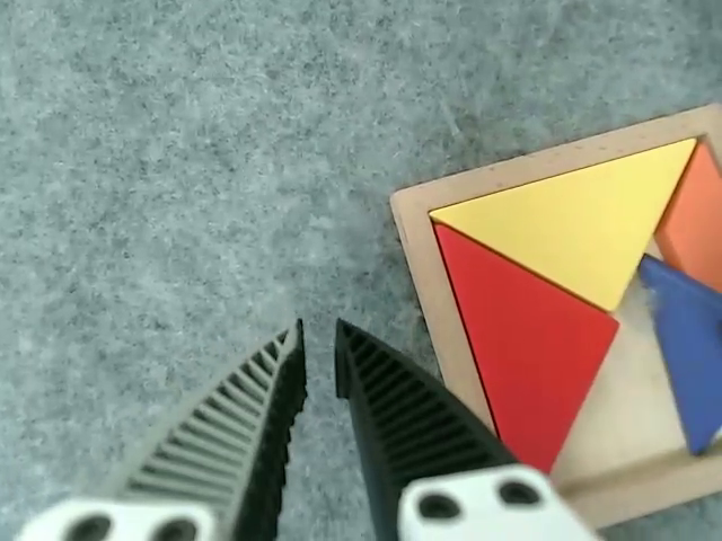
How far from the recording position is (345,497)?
0.163m

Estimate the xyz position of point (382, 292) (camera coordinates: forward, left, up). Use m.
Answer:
(0.173, -0.008, -0.007)

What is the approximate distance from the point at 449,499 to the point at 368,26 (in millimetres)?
168

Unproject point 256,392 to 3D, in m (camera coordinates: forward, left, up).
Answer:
(0.100, 0.020, -0.024)

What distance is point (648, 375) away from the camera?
17.1 cm

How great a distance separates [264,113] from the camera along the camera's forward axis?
0.599ft

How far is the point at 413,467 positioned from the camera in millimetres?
84

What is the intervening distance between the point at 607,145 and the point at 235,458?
6.33 inches

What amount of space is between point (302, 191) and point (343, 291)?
38 mm

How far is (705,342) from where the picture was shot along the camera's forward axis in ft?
0.544

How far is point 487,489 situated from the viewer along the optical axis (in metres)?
0.076

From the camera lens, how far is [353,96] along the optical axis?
0.603ft

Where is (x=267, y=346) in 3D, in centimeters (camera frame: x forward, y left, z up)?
(11.7, 2.1, -1.7)

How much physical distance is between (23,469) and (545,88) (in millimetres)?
220

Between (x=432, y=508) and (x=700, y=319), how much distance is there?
137mm

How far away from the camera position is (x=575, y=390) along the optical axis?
164mm

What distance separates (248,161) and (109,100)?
54mm

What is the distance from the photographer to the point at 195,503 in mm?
74
